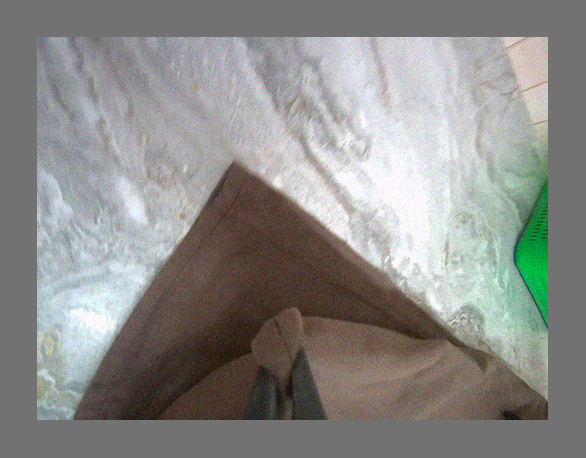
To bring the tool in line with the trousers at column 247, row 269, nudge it left.
